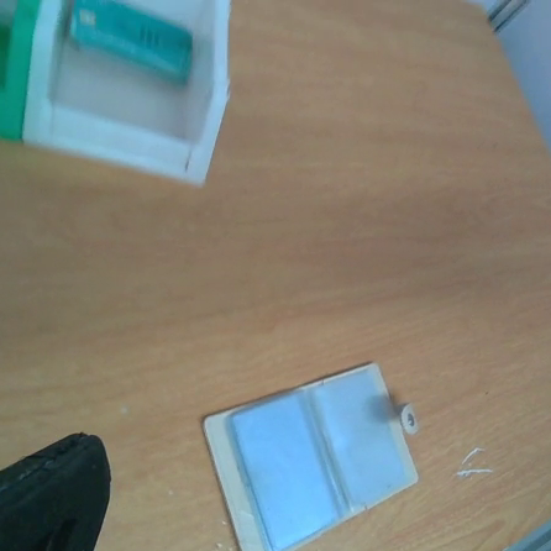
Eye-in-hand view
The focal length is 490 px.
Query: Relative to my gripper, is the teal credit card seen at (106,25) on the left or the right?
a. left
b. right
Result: a.
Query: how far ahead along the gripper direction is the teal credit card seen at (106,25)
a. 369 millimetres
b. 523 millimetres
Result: a.
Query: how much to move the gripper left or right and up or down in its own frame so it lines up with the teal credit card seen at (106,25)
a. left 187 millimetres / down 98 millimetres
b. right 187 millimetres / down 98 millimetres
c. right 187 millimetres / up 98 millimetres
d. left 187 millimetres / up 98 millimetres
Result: d.
